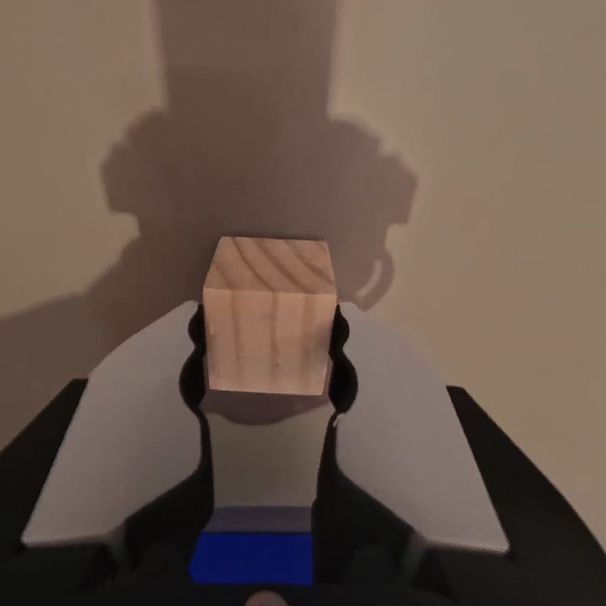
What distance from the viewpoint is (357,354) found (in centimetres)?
10.3

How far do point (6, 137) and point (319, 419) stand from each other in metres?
0.170

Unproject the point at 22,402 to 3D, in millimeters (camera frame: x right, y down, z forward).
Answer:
(-141, 51, 190)

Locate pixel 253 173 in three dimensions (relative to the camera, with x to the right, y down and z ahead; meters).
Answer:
(-0.018, -0.042, 0.139)

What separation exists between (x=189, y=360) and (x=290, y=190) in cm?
7.3

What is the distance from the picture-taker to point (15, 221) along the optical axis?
0.143 m

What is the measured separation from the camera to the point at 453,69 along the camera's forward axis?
5.02 inches

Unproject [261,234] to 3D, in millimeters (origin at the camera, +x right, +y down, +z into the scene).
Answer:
(-16, -24, 150)

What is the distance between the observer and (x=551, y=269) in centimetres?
16.2

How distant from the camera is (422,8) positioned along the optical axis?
0.393 feet

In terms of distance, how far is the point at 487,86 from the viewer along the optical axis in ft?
0.427

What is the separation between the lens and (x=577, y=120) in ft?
0.448

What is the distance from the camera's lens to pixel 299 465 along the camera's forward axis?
0.220 meters

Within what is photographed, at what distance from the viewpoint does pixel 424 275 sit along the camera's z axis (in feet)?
0.531
